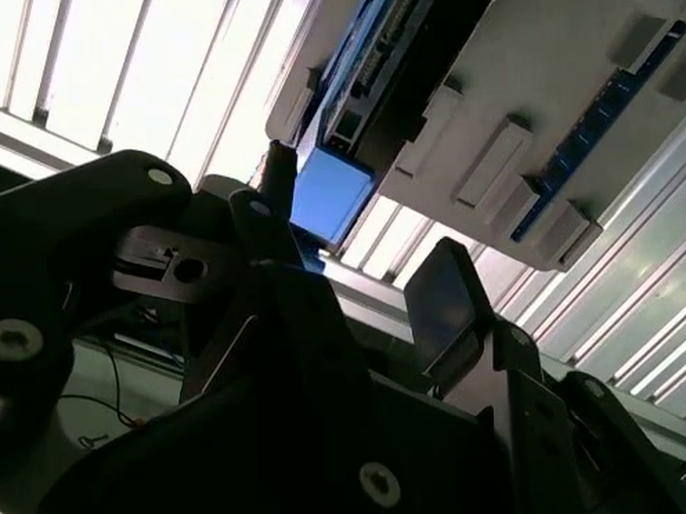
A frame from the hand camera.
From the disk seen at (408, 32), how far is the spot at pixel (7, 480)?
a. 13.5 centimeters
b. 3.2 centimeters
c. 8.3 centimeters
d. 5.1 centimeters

a. 13.5 centimeters

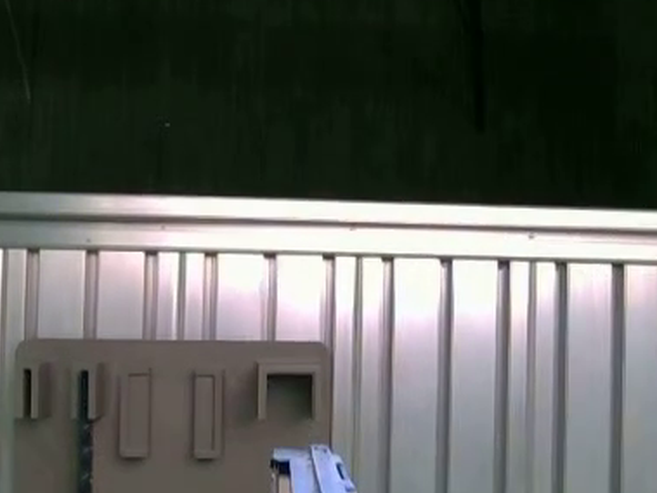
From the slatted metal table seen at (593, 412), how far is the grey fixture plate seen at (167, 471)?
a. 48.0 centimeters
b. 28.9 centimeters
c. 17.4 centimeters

b. 28.9 centimeters

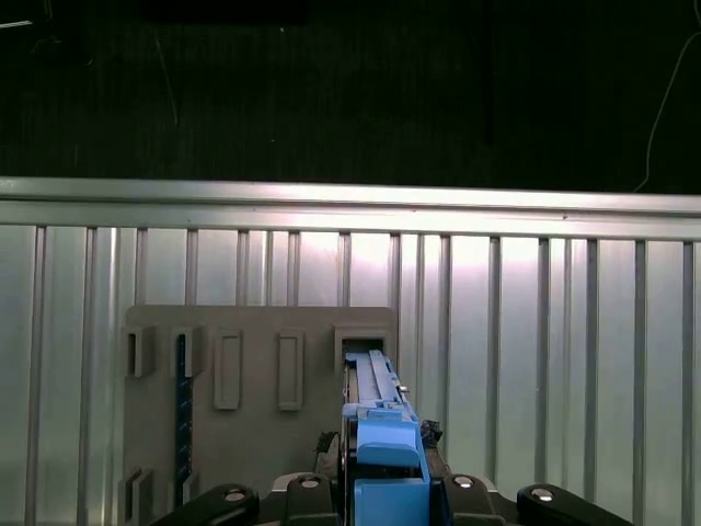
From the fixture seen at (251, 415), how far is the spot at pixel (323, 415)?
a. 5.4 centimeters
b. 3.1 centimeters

a. 5.4 centimeters

